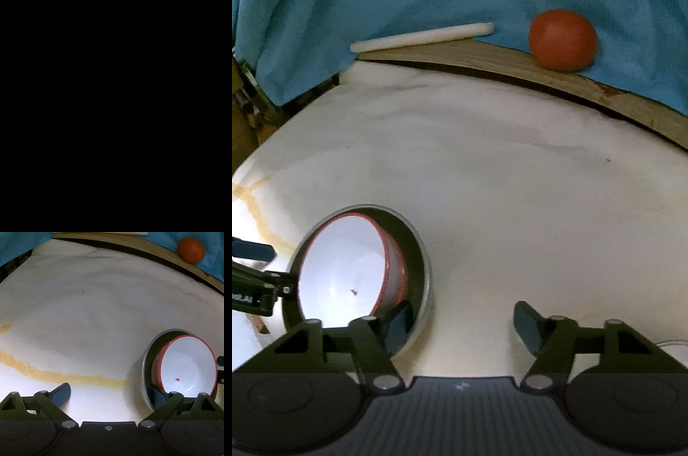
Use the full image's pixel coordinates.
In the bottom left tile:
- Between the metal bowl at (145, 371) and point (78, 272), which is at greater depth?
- point (78, 272)
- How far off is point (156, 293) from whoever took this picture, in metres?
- 0.25 metres
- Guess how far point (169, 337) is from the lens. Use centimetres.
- 15 centimetres
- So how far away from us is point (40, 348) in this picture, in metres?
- 0.16 metres
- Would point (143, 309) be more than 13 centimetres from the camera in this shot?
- yes
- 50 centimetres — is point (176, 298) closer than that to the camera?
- yes
